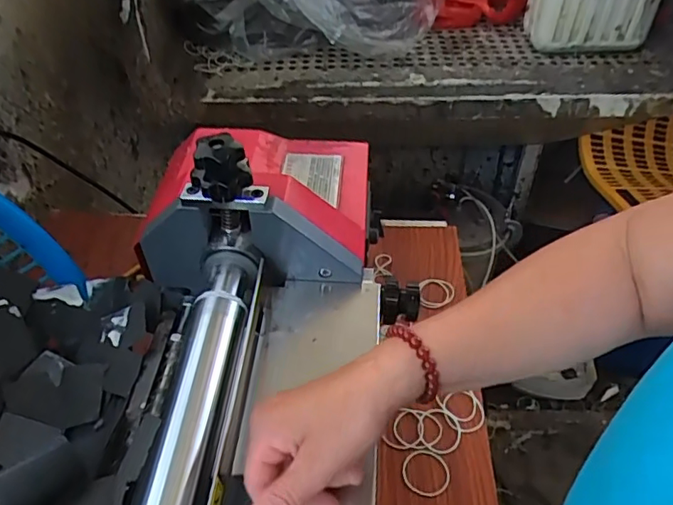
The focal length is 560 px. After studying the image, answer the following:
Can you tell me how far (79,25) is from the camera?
1019 mm

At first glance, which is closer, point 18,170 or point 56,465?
point 56,465

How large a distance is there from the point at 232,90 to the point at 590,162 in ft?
3.022

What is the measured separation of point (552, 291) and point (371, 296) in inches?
6.71

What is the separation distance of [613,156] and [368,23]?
29.69 inches

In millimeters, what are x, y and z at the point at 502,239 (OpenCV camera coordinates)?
(394, -31, 1327)

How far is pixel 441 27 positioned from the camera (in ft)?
3.595

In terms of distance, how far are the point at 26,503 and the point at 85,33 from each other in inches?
36.25

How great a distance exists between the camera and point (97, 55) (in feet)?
3.559

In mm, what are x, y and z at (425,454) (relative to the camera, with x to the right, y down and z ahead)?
(94, 214, 592)

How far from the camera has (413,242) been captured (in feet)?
2.700

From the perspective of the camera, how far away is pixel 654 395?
23.9cm

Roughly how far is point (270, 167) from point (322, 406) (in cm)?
36.3

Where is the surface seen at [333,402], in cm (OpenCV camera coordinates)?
(-0.2, 8.8, 32.9)

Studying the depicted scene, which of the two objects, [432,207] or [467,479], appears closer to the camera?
[467,479]

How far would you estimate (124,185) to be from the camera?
122.8cm

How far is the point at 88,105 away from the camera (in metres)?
1.064

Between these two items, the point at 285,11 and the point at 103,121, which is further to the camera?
the point at 103,121

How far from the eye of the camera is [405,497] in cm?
56.3

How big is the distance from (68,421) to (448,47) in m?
0.899

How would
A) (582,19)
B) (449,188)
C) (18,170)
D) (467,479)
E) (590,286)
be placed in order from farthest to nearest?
(449,188)
(582,19)
(18,170)
(467,479)
(590,286)

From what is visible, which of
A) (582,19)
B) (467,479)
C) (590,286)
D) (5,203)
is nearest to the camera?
(590,286)

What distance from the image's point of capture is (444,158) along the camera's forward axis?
1512mm
